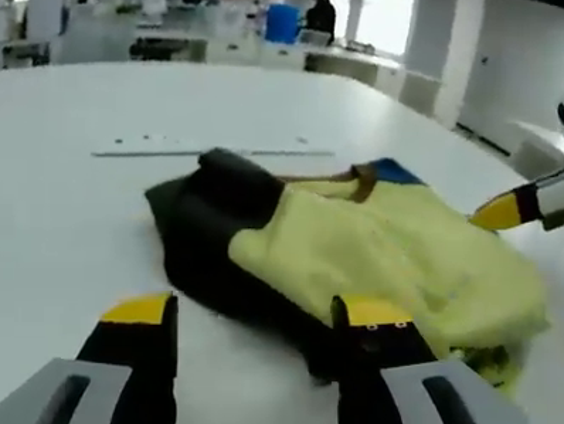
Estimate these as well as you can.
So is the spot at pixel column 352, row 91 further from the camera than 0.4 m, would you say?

yep

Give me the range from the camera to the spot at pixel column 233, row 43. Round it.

The distance between the lens and the spot at pixel column 233, row 43 is 1.89 m.

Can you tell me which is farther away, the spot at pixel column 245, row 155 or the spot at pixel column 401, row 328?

When the spot at pixel column 245, row 155 and the spot at pixel column 401, row 328 are compared by camera distance, the farther is the spot at pixel column 245, row 155.

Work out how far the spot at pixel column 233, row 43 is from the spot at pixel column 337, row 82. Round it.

The segment joining the spot at pixel column 233, row 43 and the spot at pixel column 337, row 82 has a length of 1.41 m.

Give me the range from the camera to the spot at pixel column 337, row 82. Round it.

The estimated depth of the spot at pixel column 337, row 82 from the camera is 0.84 m.

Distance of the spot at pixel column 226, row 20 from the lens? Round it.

From where the picture was taken, the spot at pixel column 226, row 20 is about 1.81 m away.

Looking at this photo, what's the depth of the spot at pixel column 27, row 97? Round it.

The estimated depth of the spot at pixel column 27, row 97 from the camera is 0.37 m.

